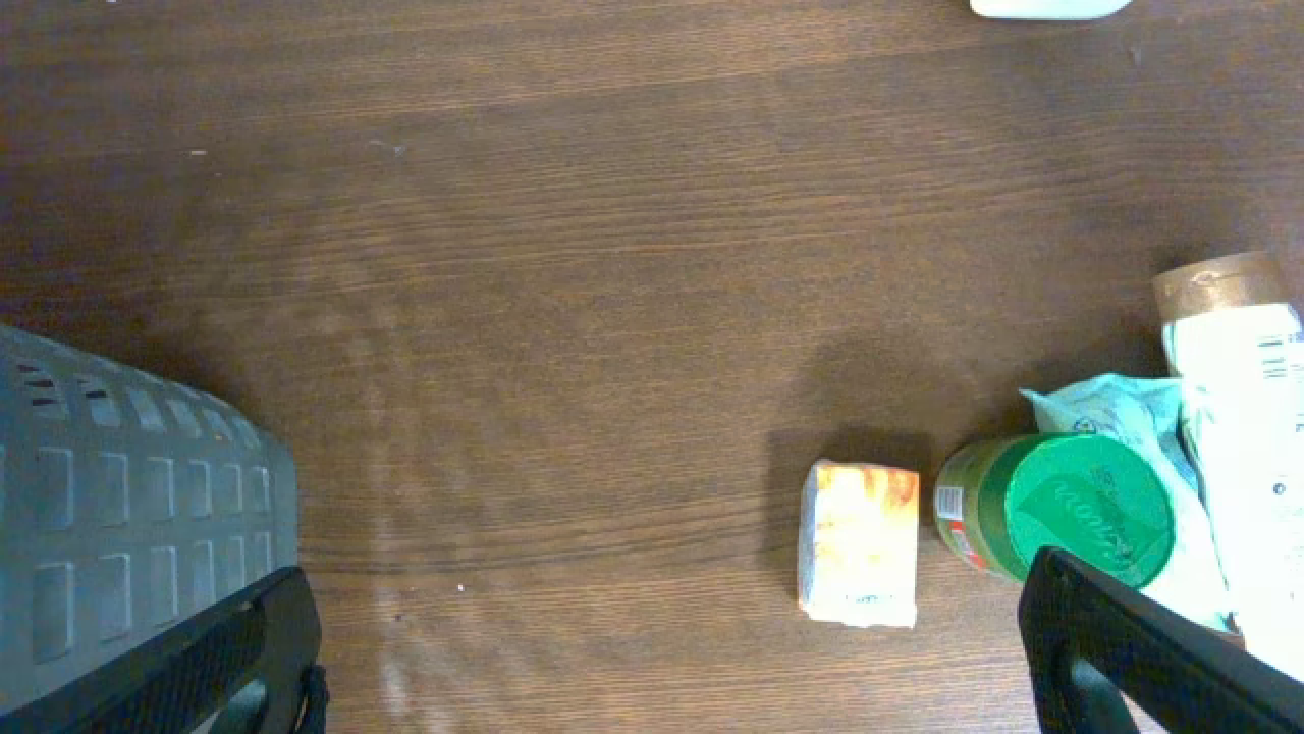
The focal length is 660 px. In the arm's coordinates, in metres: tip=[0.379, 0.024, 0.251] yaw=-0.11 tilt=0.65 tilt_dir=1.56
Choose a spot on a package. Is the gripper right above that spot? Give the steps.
Package: at (858, 543)
Going straight down, the gripper lands at: (689, 526)
Error right in the image ~ 0.081 m
Error up in the image ~ -0.006 m
Image right, in the arm's axes = (cos(yaw), sin(yaw)) = (cos(-0.11), sin(-0.11)) = (0.994, -0.110)
Image up, in the arm's axes = (-sin(yaw), cos(yaw)) = (0.110, 0.994)
Move = error right * image right + error up * image up = 0.081 * (0.994, -0.110) + (-0.006) * (0.110, 0.994) = (0.080, -0.015) m
New position = tip + move = (0.379, 0.024) + (0.080, -0.015) = (0.459, 0.009) m
Distance to move = sqrt(0.080**2 + (-0.015)**2) = 0.081 m
Lined up (within 0.02 m)? 0.081 >= 0.02, so no
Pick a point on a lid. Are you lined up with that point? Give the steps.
Lid: at (1089, 506)
Going straight down, the gripper lands at: (689, 526)
Error right in the image ~ 0.162 m
Error up in the image ~ 0.012 m
Image right, in the arm's axes = (cos(yaw), sin(yaw)) = (cos(-0.11), sin(-0.11)) = (0.994, -0.110)
Image up, in the arm's axes = (-sin(yaw), cos(yaw)) = (0.110, 0.994)
Move = error right * image right + error up * image up = 0.162 * (0.994, -0.110) + 0.012 * (0.110, 0.994) = (0.162, -0.006) m
New position = tip + move = (0.379, 0.024) + (0.162, -0.006) = (0.541, 0.018) m
Distance to move = sqrt(0.162**2 + (-0.006)**2) = 0.162 m
Lined up (within 0.02 m)? 0.162 >= 0.02, so no
